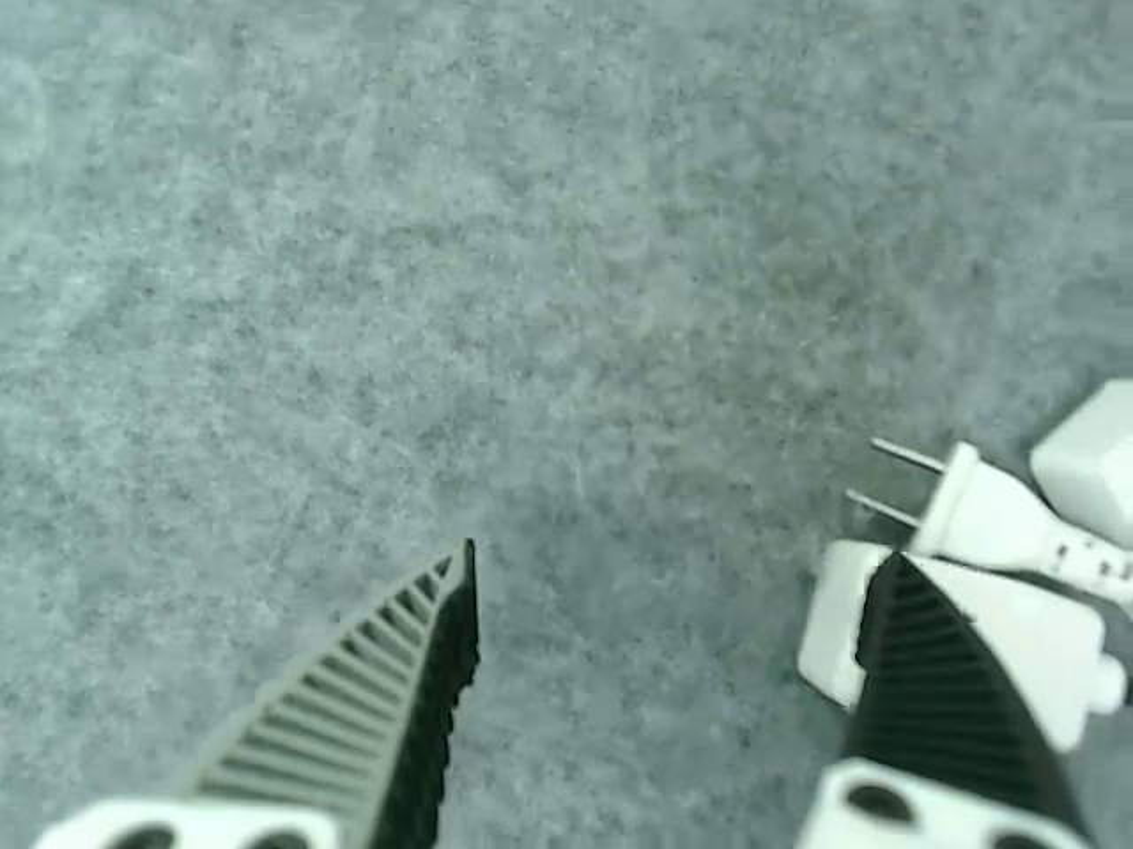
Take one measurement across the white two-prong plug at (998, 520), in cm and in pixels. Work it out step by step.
Physical size ≈ 1.8 cm
Edge pixels: (985, 568), (1011, 476)
Size in the image = √((1011 − 985)² + (568 − 476)²) = 96 px
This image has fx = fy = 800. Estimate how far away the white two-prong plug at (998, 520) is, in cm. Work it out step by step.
Distance = focal length × physical size / size in the image = 800 × 1.8 / 96 = 15.0 cm
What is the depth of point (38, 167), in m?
0.166
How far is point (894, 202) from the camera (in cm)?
18.2
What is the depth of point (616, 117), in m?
0.180
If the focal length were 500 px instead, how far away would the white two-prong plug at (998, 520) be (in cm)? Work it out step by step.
Distance = focal length × physical size / size in the image = 500 × 1.8 / 96 = 9.4 cm
